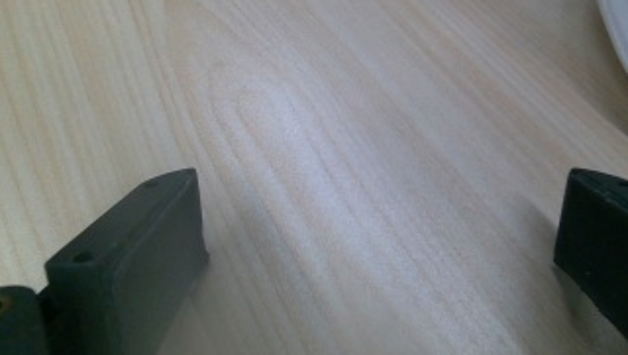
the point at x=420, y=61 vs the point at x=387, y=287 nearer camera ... point at x=387, y=287
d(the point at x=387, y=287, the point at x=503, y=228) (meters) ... 0.032
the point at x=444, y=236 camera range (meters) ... 0.101
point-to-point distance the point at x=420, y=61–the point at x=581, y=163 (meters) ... 0.053
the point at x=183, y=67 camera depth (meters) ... 0.130
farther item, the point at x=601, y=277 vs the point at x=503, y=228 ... point at x=503, y=228
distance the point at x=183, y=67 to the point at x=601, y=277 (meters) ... 0.119
